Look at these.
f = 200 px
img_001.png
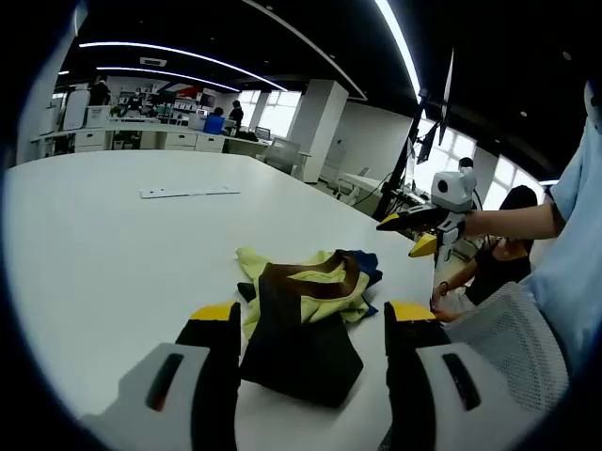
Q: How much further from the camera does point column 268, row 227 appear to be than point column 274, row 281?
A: About 22 cm further away.
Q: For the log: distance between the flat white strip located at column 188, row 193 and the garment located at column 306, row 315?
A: Somewhere around 43 cm.
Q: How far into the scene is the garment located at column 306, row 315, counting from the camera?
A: I'd say 18 cm.
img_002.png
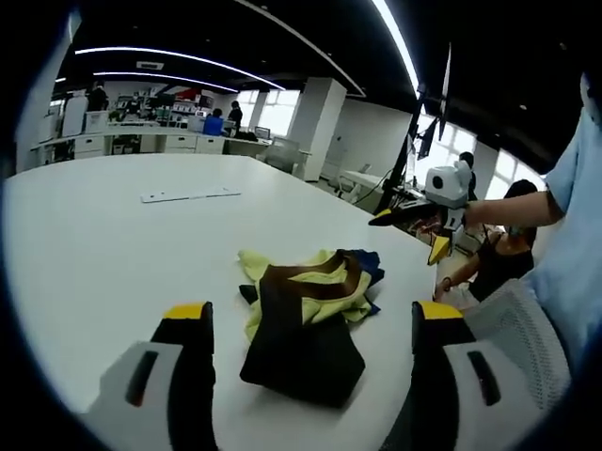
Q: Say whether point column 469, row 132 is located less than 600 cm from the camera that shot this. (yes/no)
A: Yes.
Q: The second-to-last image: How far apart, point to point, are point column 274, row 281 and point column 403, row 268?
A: roughly 38 cm
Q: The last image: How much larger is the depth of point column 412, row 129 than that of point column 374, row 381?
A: I'd say 68 cm.
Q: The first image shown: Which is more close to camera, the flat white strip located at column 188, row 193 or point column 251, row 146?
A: The flat white strip located at column 188, row 193 is closer.
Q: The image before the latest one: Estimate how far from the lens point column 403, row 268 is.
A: Somewhere near 46 cm.
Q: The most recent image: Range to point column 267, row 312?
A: It's roughly 17 cm from the lens.
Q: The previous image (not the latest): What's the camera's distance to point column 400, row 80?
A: Estimated at 284 cm.
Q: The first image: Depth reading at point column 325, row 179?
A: It's about 518 cm away.
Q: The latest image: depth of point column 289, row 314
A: Around 17 cm.
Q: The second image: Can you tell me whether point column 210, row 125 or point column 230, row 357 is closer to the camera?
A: Point column 230, row 357 is closer.
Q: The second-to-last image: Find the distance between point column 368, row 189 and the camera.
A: Around 221 cm.
